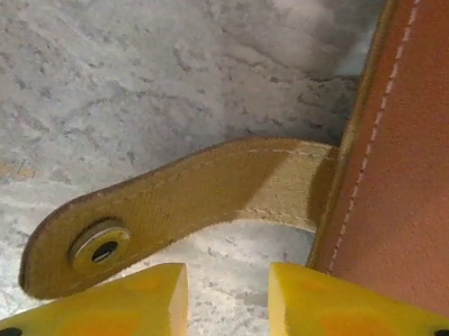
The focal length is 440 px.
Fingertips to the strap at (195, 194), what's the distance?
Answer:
About 2.3 cm
